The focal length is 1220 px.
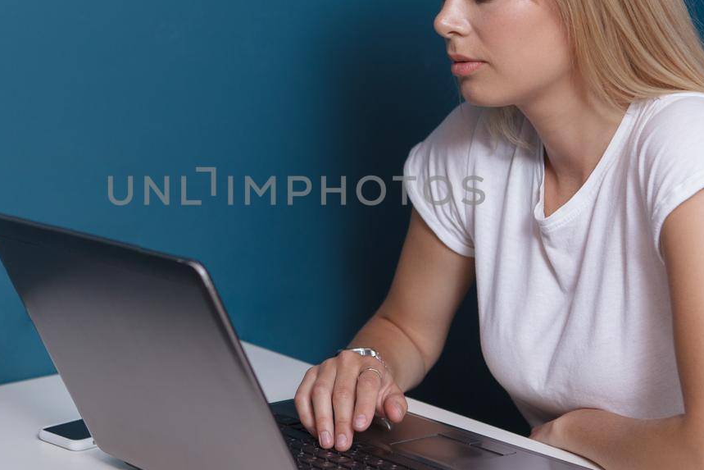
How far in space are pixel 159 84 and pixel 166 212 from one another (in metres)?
0.17

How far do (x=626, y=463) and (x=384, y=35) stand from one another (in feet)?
2.78

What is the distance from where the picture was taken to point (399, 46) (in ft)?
5.72

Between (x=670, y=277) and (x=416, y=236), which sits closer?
(x=670, y=277)

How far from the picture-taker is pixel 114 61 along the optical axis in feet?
4.83

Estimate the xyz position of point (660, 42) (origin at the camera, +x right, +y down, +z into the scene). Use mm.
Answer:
(309, -193, 1226)

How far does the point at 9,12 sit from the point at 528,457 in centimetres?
78

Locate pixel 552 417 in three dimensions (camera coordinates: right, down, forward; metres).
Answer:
(0.21, 0.19, 1.32)

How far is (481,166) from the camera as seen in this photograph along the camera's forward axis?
1.39 m

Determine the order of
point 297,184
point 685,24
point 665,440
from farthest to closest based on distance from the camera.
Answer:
point 297,184
point 685,24
point 665,440

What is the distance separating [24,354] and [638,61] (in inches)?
31.3

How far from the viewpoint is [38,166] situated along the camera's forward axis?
1.43 meters

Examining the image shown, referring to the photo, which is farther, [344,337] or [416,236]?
[344,337]

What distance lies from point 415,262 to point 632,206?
346mm

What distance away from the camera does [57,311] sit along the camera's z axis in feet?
3.31

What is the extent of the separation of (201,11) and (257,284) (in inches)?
14.8

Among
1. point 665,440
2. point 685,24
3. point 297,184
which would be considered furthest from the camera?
point 297,184

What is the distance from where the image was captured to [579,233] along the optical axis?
1.24 m

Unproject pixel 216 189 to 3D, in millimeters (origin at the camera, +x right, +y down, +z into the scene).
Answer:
(-178, -59, 1594)

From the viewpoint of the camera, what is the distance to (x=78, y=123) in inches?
57.4

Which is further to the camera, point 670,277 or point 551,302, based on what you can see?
point 551,302

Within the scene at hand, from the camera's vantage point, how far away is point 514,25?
1.21 metres

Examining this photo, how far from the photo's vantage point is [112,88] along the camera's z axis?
1477 millimetres
